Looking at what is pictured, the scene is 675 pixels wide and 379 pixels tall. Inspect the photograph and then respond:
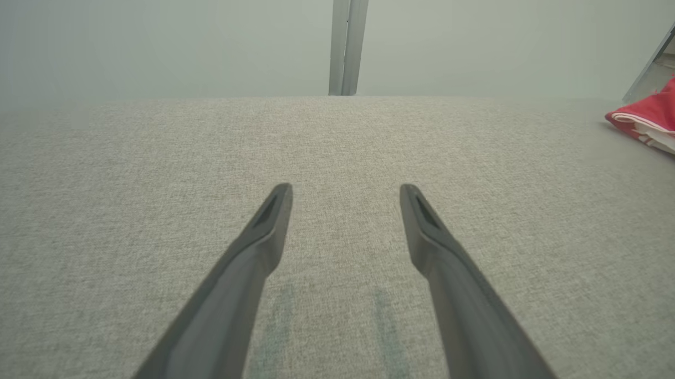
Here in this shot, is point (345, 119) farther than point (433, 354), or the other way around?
point (345, 119)

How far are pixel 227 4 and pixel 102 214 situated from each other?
19.01 inches

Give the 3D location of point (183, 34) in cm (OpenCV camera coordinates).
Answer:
(-29.8, -30.0, 49.5)

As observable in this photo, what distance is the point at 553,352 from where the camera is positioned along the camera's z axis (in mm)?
128

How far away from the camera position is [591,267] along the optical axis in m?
0.163

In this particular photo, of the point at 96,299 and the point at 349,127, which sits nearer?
the point at 96,299

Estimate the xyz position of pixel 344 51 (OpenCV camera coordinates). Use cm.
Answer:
(1.6, -30.7, 58.3)

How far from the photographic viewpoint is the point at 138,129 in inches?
9.54

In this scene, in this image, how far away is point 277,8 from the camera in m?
0.499

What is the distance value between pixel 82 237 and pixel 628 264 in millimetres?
338

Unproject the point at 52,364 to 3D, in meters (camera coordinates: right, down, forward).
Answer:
(-0.121, 0.075, 0.108)

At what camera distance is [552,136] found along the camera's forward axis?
289mm

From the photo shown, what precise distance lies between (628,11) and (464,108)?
78.8 centimetres

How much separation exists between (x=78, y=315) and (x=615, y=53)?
119.6 centimetres

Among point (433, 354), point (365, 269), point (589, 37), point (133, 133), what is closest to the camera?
point (433, 354)

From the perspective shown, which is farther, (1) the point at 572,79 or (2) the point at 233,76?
(1) the point at 572,79

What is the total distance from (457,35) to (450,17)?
0.047 meters

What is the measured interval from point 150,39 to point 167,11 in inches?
2.57

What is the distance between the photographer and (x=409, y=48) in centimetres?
60.7

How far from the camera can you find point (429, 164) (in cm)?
22.6

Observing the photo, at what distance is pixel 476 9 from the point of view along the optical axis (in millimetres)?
576

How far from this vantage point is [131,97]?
21.50 inches

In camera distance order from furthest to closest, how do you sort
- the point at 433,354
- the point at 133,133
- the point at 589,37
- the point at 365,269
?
the point at 589,37
the point at 133,133
the point at 365,269
the point at 433,354
